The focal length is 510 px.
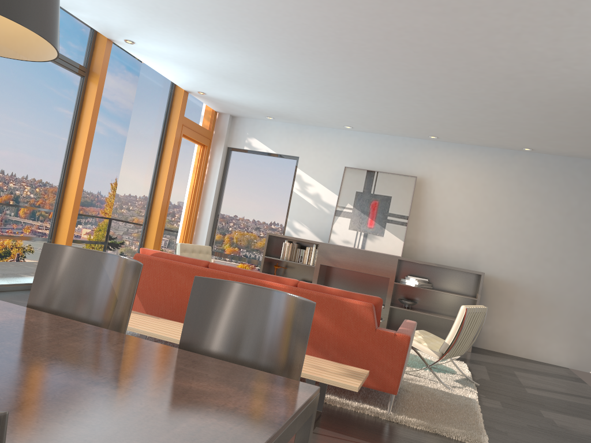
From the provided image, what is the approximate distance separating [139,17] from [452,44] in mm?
3203

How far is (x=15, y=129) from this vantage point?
5.44 metres

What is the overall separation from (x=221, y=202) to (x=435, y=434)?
6.58m

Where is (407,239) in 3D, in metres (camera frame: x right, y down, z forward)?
(1.83, 0.37, 8.40)

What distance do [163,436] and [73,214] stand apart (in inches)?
224

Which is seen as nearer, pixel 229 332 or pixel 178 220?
pixel 229 332

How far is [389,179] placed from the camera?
841 cm

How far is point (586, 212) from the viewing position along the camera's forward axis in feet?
25.3

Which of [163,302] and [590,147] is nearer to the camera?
[163,302]

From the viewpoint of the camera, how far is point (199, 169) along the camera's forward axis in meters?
9.20

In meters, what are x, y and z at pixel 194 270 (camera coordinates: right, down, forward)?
(-0.80, 0.43, 4.08)

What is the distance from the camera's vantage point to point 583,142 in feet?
22.8

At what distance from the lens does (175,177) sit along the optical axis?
336 inches

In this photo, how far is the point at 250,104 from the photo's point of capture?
8.25m

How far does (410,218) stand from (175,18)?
193 inches

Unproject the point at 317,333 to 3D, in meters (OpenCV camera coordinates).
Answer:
(0.16, 0.87, 3.82)

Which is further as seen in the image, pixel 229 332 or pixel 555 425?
pixel 555 425

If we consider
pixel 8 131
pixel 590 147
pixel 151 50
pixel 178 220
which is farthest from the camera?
pixel 178 220

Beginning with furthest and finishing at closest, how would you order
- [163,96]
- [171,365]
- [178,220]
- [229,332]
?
[178,220], [163,96], [229,332], [171,365]

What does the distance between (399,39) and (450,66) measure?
0.74 m

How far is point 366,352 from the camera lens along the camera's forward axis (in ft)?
12.2

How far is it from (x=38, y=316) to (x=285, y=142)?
7.47m

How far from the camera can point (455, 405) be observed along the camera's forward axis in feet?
14.1
